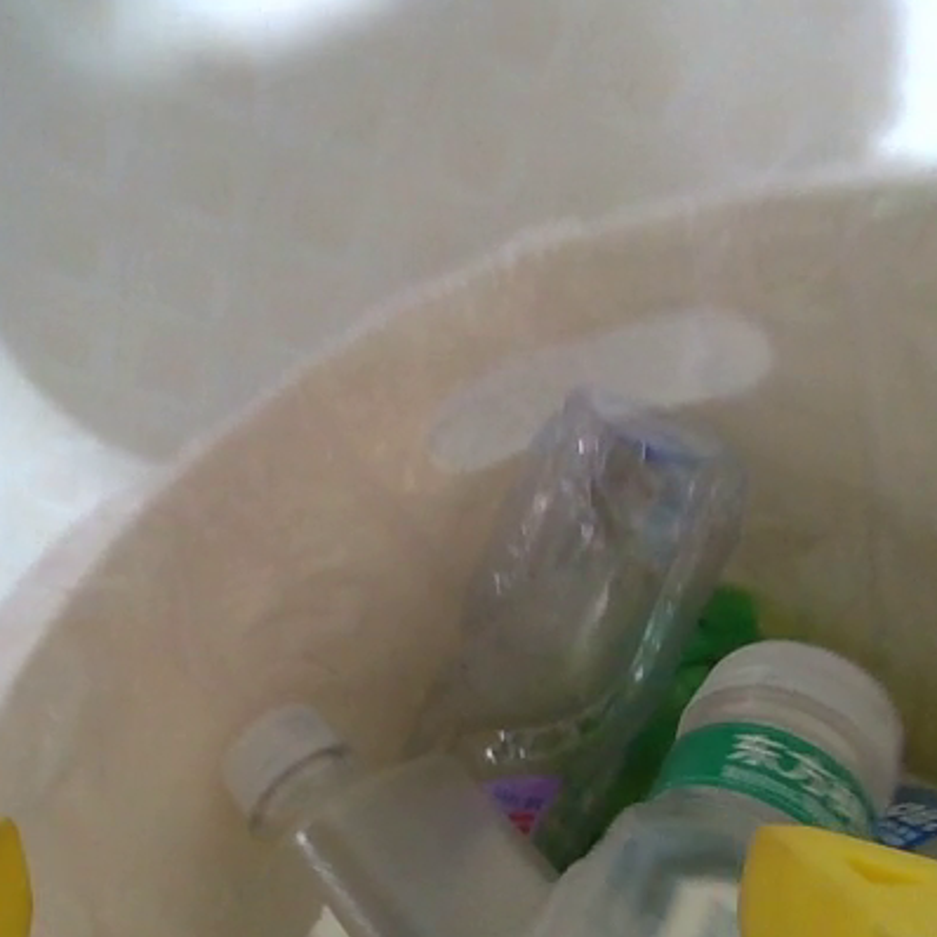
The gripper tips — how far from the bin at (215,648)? 140 mm
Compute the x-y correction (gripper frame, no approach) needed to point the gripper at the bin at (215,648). 42 mm left, 53 mm down
